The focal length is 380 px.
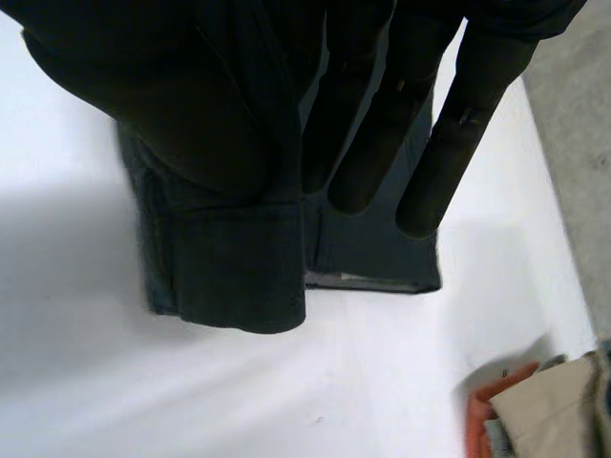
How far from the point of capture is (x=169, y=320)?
230 mm

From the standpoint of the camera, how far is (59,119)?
0.712ft

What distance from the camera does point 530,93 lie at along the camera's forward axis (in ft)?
2.22

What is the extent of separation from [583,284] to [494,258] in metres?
0.30

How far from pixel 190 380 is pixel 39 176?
0.14 meters

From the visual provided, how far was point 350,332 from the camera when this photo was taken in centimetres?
31.1

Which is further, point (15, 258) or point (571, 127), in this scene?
point (571, 127)

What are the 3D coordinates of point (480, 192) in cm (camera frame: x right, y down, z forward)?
(23.2, -4.4, 48.7)

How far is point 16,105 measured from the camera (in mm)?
206

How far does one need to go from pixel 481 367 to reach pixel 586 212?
0.40m

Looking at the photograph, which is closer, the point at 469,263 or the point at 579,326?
the point at 469,263

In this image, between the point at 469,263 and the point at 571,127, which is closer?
the point at 469,263

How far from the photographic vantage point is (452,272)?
41.2 centimetres

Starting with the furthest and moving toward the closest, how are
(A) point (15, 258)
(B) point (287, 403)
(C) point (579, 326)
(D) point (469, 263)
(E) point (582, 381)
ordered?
1. (C) point (579, 326)
2. (D) point (469, 263)
3. (E) point (582, 381)
4. (B) point (287, 403)
5. (A) point (15, 258)

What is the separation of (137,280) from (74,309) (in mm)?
36

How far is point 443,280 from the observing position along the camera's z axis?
401 millimetres

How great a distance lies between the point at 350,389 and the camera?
298mm

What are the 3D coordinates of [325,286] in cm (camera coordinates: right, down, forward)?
(1.9, 4.9, 30.6)

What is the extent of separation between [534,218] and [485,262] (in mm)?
187

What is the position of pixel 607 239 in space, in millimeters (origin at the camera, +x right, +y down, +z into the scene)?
(500, 23, 609)

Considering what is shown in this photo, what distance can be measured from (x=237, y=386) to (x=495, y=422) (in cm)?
24.0

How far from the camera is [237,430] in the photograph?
23.9 cm

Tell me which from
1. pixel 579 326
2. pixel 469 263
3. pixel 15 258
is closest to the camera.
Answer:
pixel 15 258
